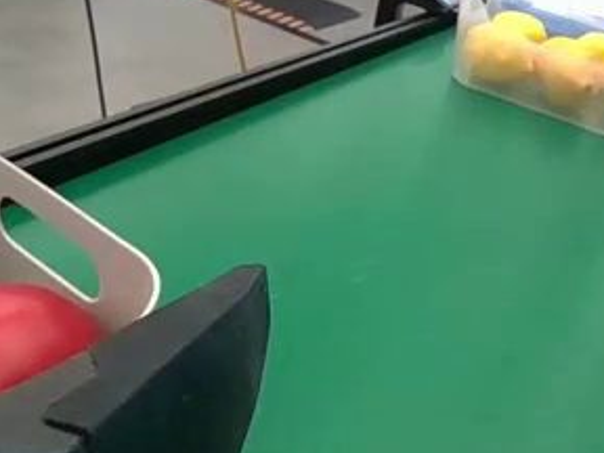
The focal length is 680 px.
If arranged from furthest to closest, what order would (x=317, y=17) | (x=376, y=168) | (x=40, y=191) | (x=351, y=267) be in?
(x=317, y=17)
(x=376, y=168)
(x=351, y=267)
(x=40, y=191)

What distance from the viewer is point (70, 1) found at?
315.5cm

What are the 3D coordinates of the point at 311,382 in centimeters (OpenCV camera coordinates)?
(0.5, 6.3, 28.3)

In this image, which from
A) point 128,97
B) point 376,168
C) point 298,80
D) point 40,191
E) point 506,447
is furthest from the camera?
point 128,97

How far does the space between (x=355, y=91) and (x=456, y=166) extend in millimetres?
127

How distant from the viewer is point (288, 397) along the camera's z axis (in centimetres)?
27.6

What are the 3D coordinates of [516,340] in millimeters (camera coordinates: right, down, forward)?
(101, 54, 311)

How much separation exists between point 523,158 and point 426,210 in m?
0.114

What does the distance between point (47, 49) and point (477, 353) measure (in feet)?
8.865

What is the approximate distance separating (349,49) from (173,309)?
1.715 feet

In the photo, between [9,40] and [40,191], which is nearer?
[40,191]

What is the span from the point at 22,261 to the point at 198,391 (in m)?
0.189

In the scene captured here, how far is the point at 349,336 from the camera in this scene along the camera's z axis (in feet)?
1.004

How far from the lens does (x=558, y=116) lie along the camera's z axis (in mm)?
535

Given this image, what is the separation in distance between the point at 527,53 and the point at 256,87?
0.721 feet

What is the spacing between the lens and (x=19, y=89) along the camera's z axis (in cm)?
240.2

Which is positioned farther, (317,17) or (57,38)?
(317,17)

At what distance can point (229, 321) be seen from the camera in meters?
0.091

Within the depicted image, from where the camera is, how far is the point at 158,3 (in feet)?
10.903

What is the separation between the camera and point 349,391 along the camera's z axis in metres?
0.281

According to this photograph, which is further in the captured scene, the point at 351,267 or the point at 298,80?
the point at 298,80

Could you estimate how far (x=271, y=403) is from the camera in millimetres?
274

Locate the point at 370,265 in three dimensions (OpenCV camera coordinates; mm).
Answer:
(36, 20, 350)
